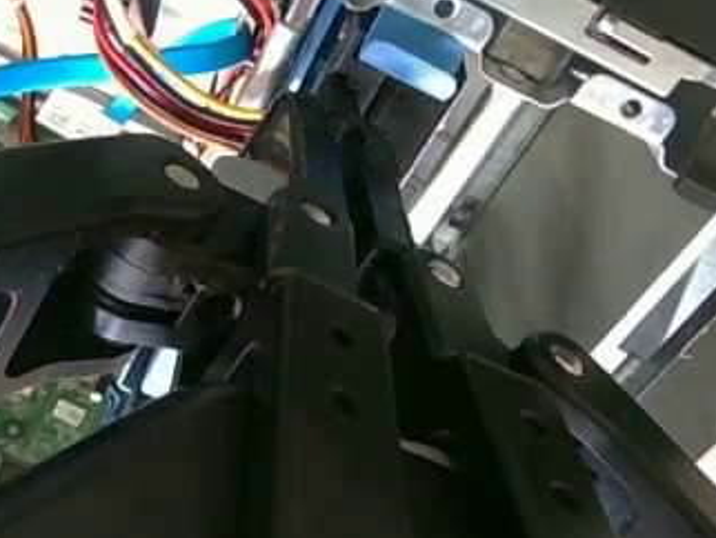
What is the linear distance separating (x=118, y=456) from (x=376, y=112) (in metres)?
0.10

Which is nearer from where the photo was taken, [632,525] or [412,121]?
[632,525]

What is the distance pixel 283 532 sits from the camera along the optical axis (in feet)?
0.22

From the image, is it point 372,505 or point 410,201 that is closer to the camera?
point 372,505

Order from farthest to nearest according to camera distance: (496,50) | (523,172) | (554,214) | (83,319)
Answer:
(523,172) > (554,214) > (496,50) > (83,319)

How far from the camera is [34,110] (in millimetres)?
276

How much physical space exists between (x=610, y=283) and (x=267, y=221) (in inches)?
5.05

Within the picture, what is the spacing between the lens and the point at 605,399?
11.8cm

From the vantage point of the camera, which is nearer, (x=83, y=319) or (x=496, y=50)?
(x=83, y=319)

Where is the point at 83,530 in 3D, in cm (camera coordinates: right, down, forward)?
(-2.0, 1.9, 6.5)

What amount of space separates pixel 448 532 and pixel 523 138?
0.827ft

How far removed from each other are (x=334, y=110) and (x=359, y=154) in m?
0.01

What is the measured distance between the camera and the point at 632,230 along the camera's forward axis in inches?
8.69

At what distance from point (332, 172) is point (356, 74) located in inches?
1.24

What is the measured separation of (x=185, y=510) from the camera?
7.2cm

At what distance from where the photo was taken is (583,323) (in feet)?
0.75

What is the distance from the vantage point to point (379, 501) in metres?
0.07

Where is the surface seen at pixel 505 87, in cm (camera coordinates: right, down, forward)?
(2.5, -3.1, 15.2)

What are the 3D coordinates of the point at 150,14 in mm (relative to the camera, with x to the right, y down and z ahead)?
(-40, -49, 163)

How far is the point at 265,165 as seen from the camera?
0.13m

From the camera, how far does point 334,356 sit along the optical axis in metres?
0.09

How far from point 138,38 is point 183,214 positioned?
67mm

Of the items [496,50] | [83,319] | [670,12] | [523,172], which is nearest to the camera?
[83,319]
